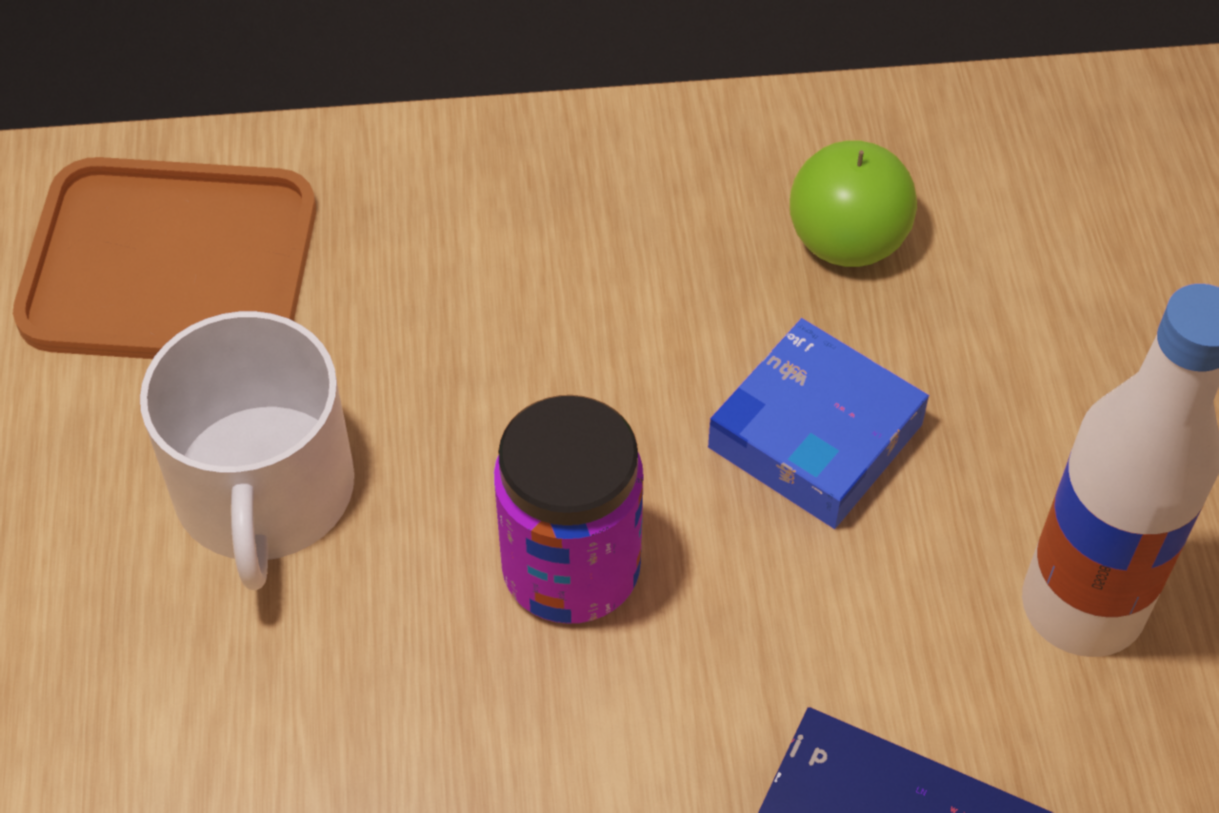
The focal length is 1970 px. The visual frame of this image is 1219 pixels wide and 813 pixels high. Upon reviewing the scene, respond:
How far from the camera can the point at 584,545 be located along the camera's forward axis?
876 millimetres

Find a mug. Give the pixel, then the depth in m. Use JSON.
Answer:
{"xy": [245, 418], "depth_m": 1.003}

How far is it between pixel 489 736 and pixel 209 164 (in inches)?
14.78

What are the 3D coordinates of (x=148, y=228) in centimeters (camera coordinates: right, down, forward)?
(-25.1, -9.7, 107.3)

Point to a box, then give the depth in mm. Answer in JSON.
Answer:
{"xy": [817, 422], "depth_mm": 974}

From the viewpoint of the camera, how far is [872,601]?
3.117 ft

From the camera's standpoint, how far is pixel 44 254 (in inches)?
41.68

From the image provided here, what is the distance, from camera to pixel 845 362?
994 mm

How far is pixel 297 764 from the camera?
0.902 m

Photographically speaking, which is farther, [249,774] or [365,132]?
[365,132]

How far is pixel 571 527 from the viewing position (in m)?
0.869

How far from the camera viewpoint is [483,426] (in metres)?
1.005

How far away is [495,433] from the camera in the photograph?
1.003 meters

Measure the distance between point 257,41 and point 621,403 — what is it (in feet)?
4.809

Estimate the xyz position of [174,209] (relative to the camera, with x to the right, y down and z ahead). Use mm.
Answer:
(-238, -108, 1080)

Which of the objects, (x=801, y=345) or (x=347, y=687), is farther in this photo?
(x=801, y=345)

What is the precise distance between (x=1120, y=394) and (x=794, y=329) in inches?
8.89

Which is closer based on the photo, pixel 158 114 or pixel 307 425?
pixel 307 425

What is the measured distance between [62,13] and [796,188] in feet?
5.168
